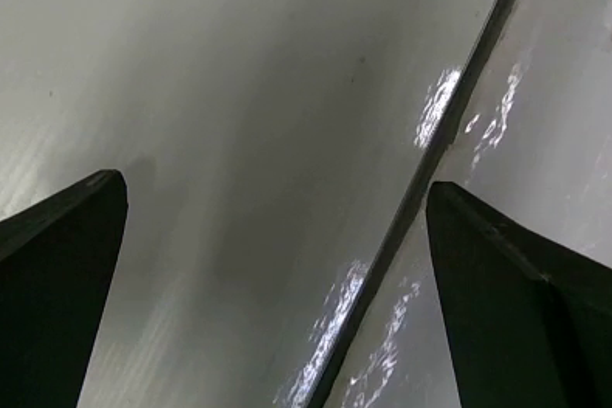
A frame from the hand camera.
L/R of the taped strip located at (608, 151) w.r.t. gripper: right
